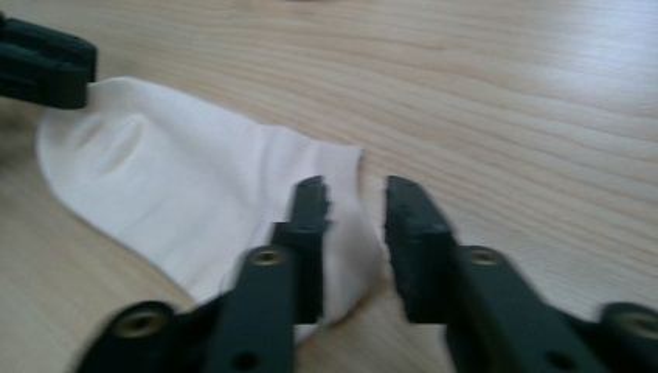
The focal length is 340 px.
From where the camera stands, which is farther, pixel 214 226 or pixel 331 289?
pixel 214 226

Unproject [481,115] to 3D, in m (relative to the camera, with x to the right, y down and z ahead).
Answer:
(0.068, -0.031, 0.148)

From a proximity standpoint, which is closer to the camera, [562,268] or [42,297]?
[562,268]

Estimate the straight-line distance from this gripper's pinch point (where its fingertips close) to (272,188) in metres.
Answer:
0.042

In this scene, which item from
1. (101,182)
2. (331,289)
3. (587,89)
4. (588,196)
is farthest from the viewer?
(101,182)

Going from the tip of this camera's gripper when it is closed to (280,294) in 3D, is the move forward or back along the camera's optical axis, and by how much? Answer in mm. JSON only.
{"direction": "back", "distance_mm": 54}

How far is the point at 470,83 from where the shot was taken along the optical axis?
159 mm

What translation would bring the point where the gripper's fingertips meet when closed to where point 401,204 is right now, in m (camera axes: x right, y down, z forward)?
(0.009, -0.002, -0.030)

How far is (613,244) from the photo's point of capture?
111 millimetres

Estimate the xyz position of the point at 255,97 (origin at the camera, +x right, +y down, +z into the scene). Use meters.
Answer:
(-0.040, -0.049, 0.185)

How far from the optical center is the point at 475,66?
0.164 m

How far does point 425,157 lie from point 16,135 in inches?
9.82

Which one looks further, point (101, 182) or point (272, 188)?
point (101, 182)

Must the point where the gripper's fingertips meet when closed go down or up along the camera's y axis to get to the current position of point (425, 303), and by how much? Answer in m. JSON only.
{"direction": "down", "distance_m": 0.019}

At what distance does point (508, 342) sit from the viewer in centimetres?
4.8

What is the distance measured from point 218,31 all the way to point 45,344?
194 millimetres

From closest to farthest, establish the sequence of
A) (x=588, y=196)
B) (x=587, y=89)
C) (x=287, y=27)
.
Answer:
(x=588, y=196) → (x=587, y=89) → (x=287, y=27)

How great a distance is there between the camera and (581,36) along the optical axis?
15.9 cm

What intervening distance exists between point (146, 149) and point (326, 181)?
105 mm

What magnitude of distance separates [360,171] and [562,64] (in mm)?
106

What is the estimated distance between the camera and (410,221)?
0.245 ft

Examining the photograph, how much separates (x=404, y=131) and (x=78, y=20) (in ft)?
0.964

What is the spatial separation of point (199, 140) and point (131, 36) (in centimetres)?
14.4

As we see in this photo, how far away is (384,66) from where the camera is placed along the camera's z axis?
17.6cm

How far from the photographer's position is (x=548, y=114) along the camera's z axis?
5.57 inches

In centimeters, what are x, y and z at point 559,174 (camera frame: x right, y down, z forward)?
(8.8, -0.4, 12.7)

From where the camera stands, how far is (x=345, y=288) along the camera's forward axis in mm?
100
